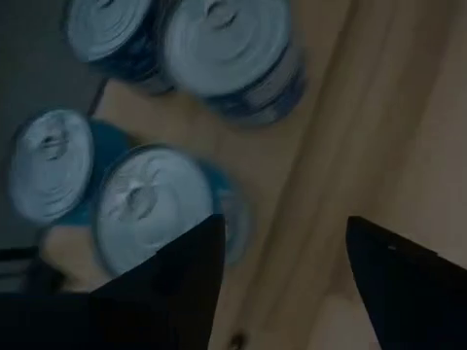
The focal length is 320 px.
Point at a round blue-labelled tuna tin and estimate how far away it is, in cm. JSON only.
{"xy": [233, 53], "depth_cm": 17.4}
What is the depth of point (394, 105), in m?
0.243
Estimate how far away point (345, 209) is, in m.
0.243
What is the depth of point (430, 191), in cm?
22.5
